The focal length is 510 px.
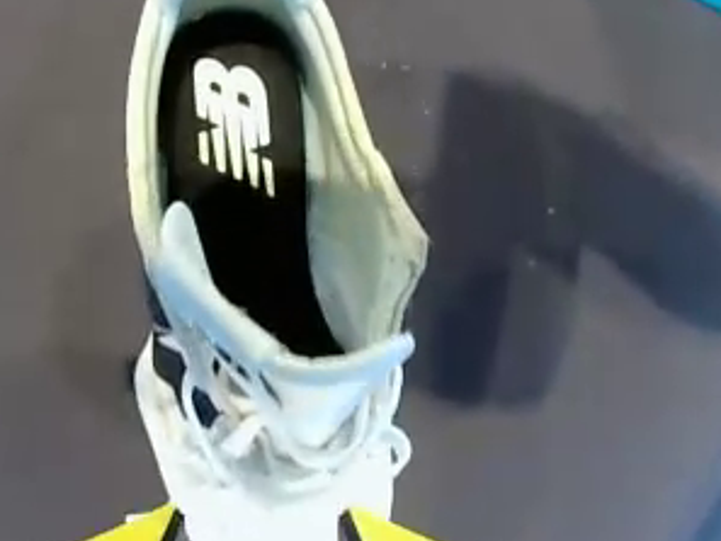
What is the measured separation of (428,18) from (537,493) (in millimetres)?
285

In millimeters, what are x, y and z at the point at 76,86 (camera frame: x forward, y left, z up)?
(212, 134, 95)

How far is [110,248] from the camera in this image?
218mm

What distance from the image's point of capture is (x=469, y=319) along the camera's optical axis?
268mm

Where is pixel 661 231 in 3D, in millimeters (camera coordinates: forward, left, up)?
(310, -210, 31)

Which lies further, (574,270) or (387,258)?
(574,270)

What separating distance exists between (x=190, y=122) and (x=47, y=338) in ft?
0.41

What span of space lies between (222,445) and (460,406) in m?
0.14

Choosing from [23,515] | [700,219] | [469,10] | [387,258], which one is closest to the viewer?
[387,258]

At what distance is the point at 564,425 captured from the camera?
11.36 inches

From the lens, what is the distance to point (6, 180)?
0.20 m

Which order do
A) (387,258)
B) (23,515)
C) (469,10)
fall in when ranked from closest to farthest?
(387,258)
(23,515)
(469,10)

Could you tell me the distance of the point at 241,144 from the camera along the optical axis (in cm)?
19.8

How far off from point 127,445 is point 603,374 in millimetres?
281

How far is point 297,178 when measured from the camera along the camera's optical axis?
206mm

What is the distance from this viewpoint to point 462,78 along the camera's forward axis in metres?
0.27

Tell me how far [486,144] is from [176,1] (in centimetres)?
18.1

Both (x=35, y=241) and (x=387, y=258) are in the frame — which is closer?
(x=387, y=258)

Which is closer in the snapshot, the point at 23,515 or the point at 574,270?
the point at 23,515

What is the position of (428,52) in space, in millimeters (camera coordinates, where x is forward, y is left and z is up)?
(261, -41, 119)

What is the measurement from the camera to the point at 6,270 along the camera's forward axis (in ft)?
0.67

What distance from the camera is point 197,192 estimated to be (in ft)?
0.64

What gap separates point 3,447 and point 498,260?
280mm
